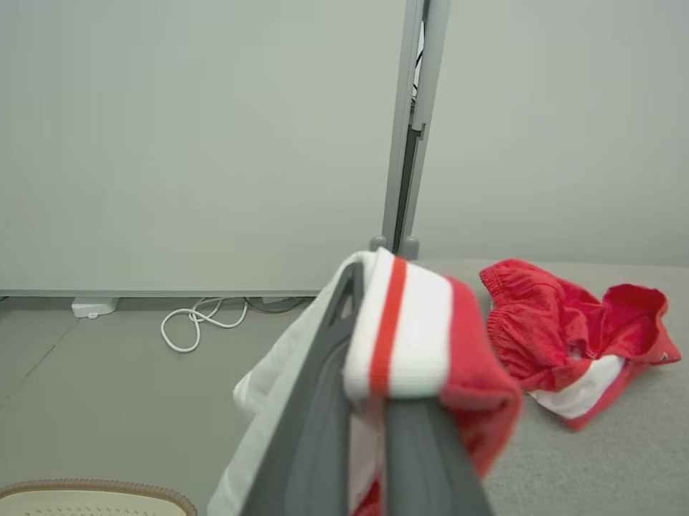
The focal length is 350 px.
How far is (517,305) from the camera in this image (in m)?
0.31

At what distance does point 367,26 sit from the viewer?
0.60 meters

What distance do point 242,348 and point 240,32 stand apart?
642 millimetres

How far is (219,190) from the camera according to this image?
2.462ft

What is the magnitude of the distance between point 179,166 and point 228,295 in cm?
33.2

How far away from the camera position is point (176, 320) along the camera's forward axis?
35.69 inches

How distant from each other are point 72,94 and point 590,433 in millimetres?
900

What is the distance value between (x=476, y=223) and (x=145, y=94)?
2.369ft

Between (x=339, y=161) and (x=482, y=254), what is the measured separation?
421 mm

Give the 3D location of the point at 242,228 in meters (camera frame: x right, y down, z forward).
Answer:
(-0.227, -0.065, 0.799)

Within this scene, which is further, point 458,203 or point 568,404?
point 458,203

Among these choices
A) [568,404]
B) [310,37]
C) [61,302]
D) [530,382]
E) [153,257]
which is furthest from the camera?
[61,302]

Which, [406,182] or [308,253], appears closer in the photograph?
[406,182]

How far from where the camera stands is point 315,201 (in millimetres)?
769

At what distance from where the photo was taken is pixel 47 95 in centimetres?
64.2

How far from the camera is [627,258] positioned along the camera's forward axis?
2.821 ft

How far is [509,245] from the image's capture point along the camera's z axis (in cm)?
83.6

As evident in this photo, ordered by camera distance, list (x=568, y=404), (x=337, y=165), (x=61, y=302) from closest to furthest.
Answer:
(x=568, y=404) → (x=337, y=165) → (x=61, y=302)

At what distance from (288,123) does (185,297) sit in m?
0.51

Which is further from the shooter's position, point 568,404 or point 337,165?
point 337,165

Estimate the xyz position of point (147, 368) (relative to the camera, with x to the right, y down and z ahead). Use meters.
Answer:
(-0.424, 0.237, 0.779)

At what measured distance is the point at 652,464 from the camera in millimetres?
243

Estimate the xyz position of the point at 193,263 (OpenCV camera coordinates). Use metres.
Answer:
(-0.352, 0.012, 0.843)
